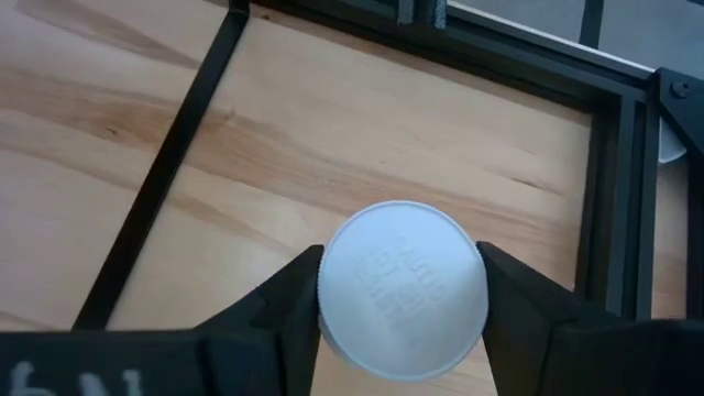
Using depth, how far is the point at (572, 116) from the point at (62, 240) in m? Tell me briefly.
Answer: Roughly 0.241 m.
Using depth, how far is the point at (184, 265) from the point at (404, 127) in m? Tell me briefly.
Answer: Roughly 0.115 m.
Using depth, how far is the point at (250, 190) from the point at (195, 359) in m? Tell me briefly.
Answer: Roughly 0.123 m.
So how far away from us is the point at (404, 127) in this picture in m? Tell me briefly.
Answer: Roughly 0.170 m from the viewpoint.
